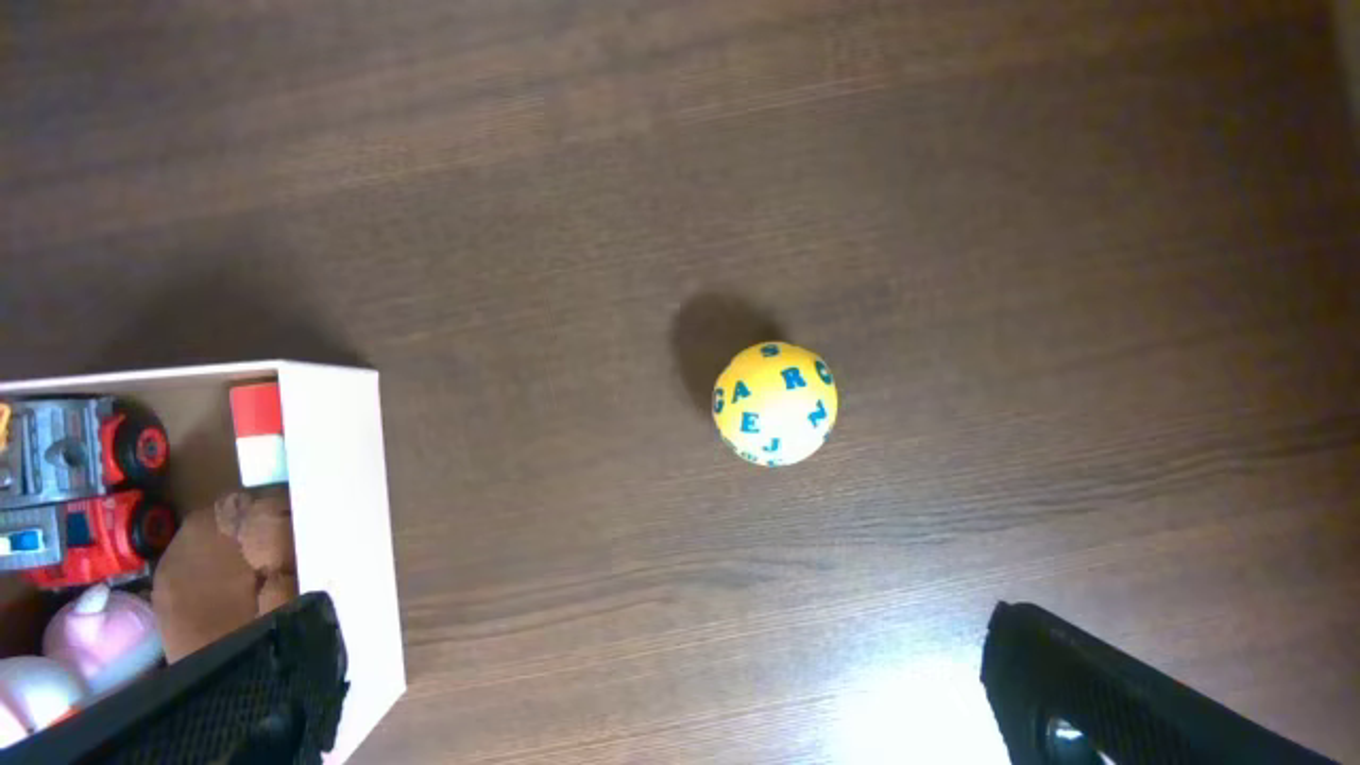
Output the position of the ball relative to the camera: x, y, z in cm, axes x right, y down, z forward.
(5.1, 1.1, 34.2)
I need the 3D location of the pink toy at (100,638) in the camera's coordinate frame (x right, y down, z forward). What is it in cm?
(-28.7, 13.0, 34.2)
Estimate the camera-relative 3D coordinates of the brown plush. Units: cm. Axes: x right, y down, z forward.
(-21.1, 9.5, 32.1)
